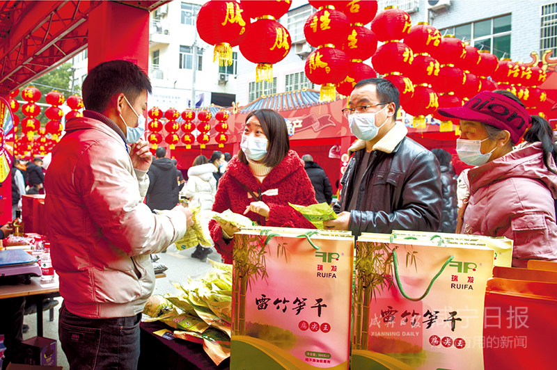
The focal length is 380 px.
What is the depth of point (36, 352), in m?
2.410
